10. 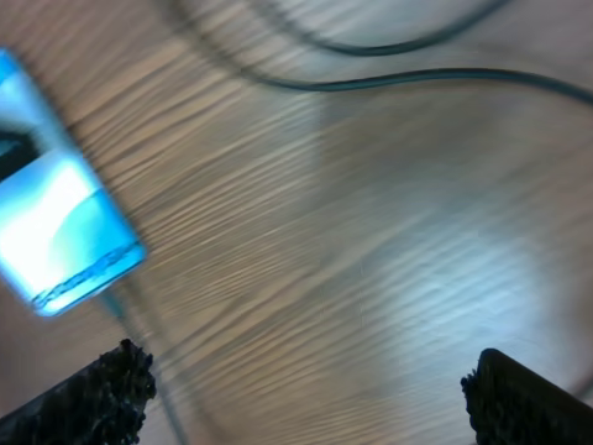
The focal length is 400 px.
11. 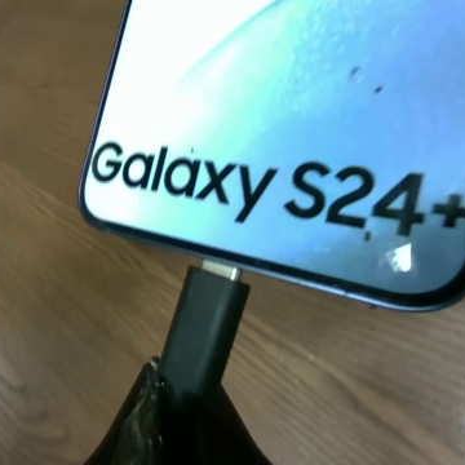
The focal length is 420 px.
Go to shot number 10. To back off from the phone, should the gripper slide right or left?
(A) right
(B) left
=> A
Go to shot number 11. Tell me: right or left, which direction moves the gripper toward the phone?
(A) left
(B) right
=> B
